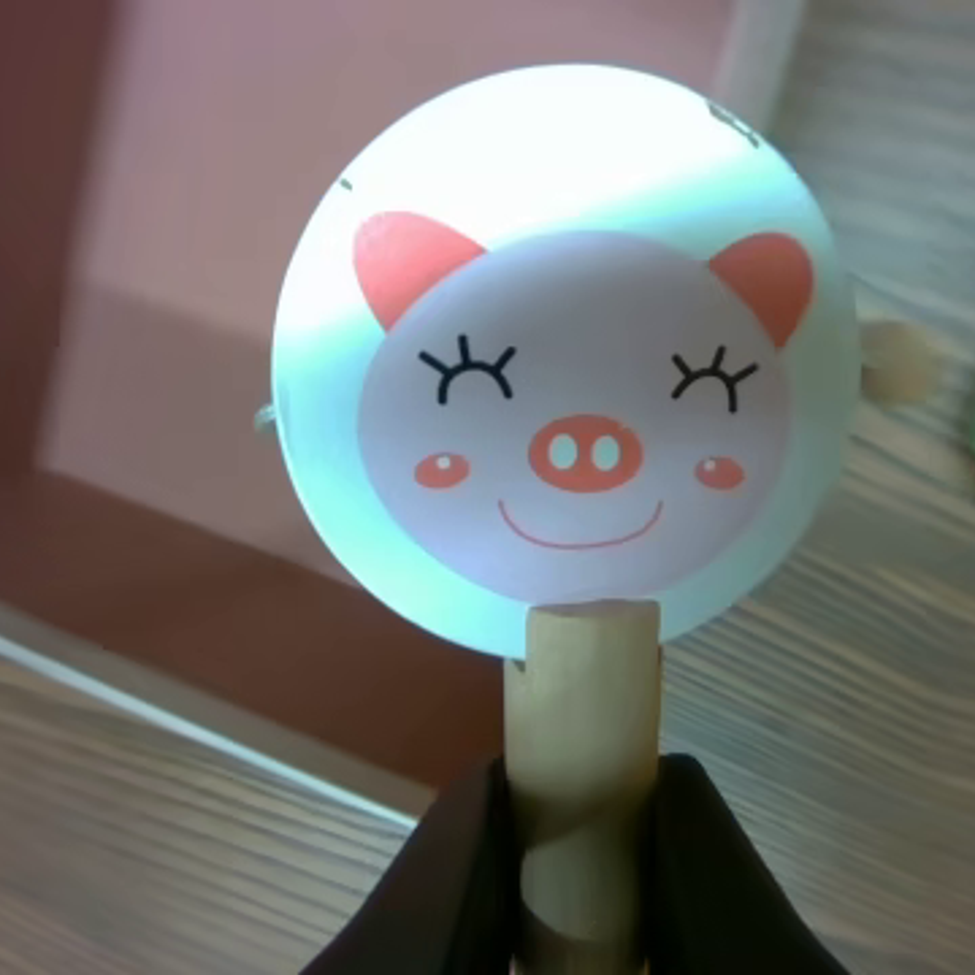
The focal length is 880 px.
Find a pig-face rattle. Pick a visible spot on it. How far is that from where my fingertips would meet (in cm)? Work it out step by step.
Where the fingertips would meet: at (569, 806), depth ≈ 9.5 cm
Pig-face rattle: at (564, 342), depth ≈ 8.1 cm
Ahead = object depth − fingertip depth = 8.1 − 9.5 = -1.4 cm
Right of the fingertips ≈ 0.0 cm
Down from the fingertips ≈ -4.8 cm
Straight-line distance = √(ahead² + right² + down²) = √((-1.4)² + 0.0² + (-4.8)²) = 5.0 cm
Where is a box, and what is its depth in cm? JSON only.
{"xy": [28, 171], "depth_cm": 23.2}
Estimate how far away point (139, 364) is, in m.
0.264
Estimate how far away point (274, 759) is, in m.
0.166
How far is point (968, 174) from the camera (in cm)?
20.9
